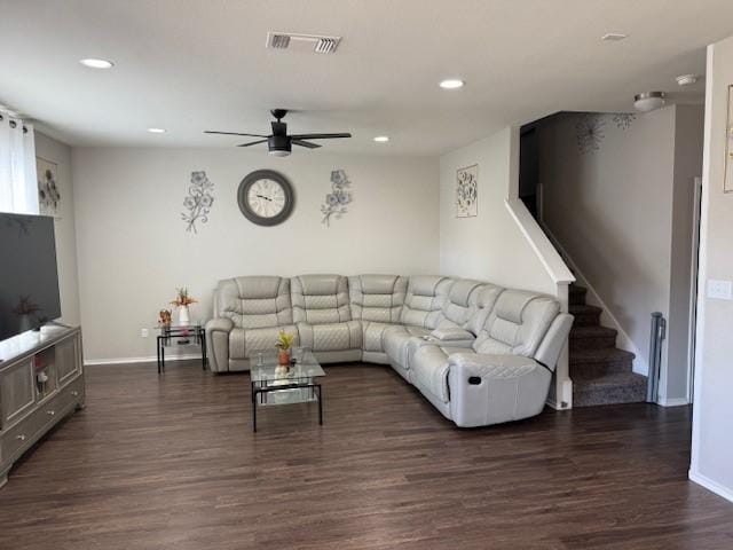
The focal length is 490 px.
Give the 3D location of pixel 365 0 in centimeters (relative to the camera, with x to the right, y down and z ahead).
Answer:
(0, -118, 210)

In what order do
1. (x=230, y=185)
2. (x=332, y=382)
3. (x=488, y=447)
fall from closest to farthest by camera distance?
1. (x=488, y=447)
2. (x=332, y=382)
3. (x=230, y=185)

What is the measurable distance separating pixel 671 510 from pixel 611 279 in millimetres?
2648

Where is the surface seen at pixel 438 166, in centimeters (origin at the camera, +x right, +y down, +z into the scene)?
(96, -145, 653)

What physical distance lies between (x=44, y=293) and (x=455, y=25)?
138 inches

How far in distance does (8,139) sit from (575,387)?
203 inches

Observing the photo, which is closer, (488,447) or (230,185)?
(488,447)

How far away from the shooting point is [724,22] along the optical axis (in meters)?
2.37

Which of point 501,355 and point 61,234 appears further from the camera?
point 61,234

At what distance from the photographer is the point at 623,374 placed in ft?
14.5

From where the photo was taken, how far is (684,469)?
302cm

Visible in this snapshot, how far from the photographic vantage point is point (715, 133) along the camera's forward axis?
2.70m

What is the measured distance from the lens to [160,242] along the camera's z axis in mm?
5801

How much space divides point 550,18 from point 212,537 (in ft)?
9.78

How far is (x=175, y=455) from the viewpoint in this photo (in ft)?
10.8

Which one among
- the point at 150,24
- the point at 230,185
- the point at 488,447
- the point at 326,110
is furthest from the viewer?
the point at 230,185

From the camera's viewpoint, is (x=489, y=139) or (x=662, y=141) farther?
(x=489, y=139)

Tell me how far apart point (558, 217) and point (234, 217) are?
387 cm

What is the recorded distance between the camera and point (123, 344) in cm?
577

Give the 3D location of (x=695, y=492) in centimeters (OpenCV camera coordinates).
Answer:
(187, 123, 276)

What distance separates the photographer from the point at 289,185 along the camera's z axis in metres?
6.07

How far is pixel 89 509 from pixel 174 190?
397 cm

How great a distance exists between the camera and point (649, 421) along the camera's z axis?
3818 mm
